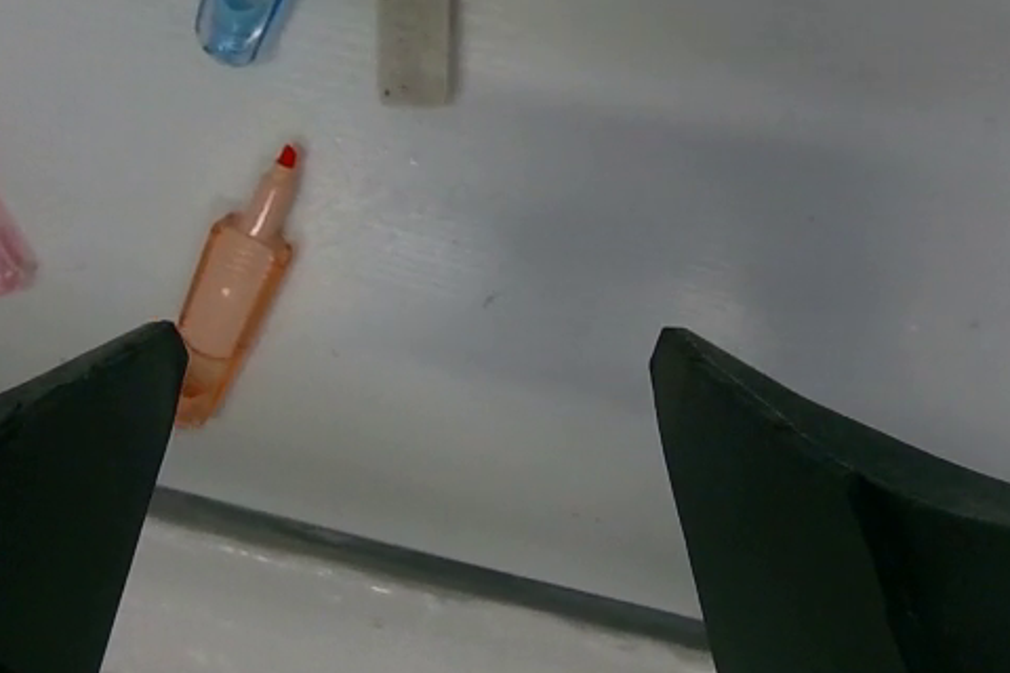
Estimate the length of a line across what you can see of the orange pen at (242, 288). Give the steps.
Real size ≈ 2.5 cm
Edges: (198, 269), (270, 300)
Apparent size = √((270 - 198)² + (300 - 269)²) = 78 px
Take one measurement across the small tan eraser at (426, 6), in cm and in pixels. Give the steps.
Real size ≈ 2.2 cm
Edges: (377, 6), (453, 6)
Apparent size = 453 - 377 = 76 px
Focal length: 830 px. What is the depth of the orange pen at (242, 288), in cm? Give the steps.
Depth = focal length × real size / apparent size = 830 × 2.5 / 78 = 26.6 cm
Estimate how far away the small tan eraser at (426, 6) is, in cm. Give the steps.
Depth = focal length × real size / apparent size = 830 × 2.2 / 76 = 24.0 cm
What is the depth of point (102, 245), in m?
0.28
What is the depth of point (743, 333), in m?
0.26
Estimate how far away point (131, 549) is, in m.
0.13
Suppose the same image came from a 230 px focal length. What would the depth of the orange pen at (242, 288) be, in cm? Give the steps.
Depth = focal length × real size / apparent size = 230 × 2.5 / 78 = 7.4 cm
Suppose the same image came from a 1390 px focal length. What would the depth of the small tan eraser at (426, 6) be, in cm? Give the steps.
Depth = focal length × real size / apparent size = 1390 × 2.2 / 76 = 40.2 cm
